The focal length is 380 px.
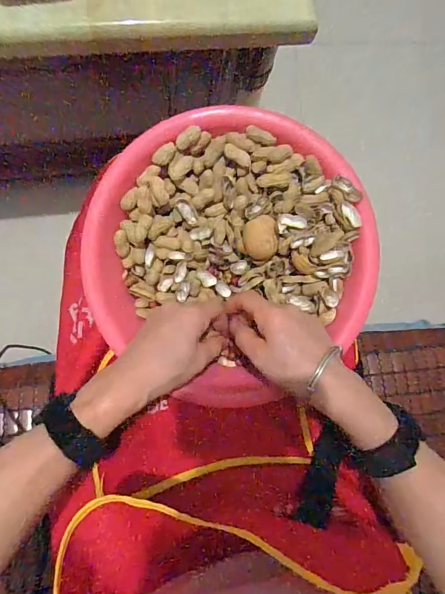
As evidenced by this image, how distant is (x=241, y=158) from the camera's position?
34.6cm

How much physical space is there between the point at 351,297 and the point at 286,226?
9.2 cm

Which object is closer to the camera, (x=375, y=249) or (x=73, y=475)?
(x=73, y=475)

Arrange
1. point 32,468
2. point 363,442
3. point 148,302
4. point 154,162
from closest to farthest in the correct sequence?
point 32,468
point 363,442
point 154,162
point 148,302

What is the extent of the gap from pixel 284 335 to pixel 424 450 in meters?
0.15

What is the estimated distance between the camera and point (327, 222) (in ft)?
1.16

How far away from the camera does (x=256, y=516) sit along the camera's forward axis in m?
0.28

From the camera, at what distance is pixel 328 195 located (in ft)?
1.14

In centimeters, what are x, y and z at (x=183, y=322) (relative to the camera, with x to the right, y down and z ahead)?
(-3.3, 2.2, 32.4)

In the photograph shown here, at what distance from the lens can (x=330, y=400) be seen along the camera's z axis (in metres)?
0.30

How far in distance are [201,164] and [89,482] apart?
0.918ft

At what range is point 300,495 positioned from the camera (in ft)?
0.97

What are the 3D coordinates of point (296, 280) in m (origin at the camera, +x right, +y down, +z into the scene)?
(0.073, -0.016, 0.373)

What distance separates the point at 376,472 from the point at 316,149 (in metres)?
0.28

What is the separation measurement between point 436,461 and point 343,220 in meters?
0.22

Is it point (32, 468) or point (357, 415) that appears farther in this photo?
point (357, 415)

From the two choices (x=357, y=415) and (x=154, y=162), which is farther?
(x=154, y=162)

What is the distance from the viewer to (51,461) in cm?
25.9

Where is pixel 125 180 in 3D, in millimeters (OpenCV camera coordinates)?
(-90, -109, 351)

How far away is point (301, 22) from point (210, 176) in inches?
10.30

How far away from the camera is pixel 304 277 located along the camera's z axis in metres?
0.37

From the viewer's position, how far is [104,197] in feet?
1.14

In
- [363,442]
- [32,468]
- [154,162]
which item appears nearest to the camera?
[32,468]
